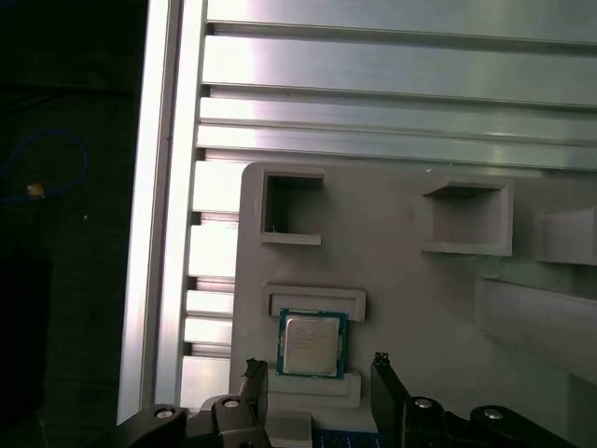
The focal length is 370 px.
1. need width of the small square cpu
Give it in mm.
~38 millimeters
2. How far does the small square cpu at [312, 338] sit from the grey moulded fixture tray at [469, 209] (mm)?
~116 millimeters
